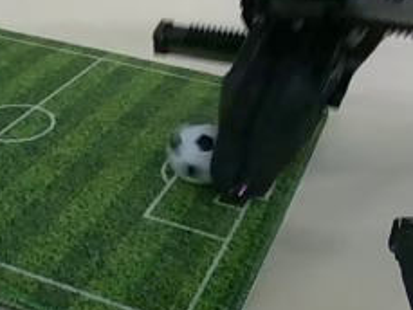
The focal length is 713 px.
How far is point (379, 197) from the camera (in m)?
0.266
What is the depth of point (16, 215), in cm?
24.1
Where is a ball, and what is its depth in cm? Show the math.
Location: (192, 154)
Edge pixels: (187, 180), (195, 125)
Span in the image = √((195 - 187)² + (180 - 125)²) = 56 px
True span ≈ 2.2 cm
Depth = focal length × true span / span in the image = 713 × 2.2 / 56 = 28.0 cm
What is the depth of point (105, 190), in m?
0.256
